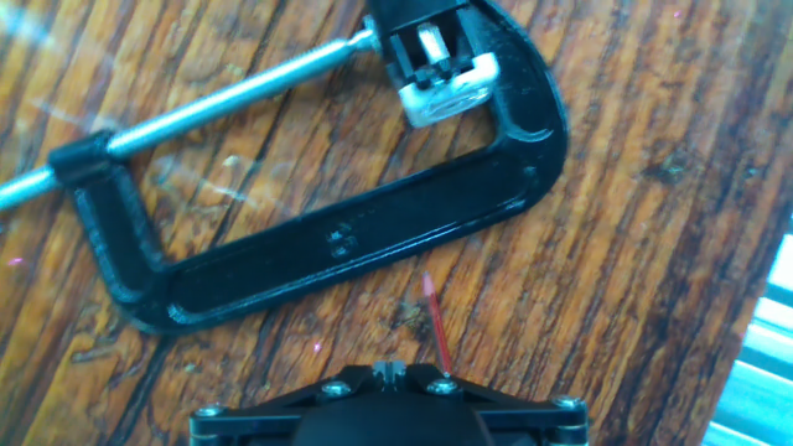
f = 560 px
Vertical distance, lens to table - 34.4 cm.
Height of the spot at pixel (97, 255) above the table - 1.8 cm.
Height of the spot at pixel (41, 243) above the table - 0.0 cm.
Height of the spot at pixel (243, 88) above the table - 1.5 cm.
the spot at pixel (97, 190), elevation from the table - 1.8 cm.
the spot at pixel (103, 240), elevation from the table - 1.6 cm.
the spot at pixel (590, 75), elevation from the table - 0.0 cm.
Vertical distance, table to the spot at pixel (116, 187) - 1.8 cm.
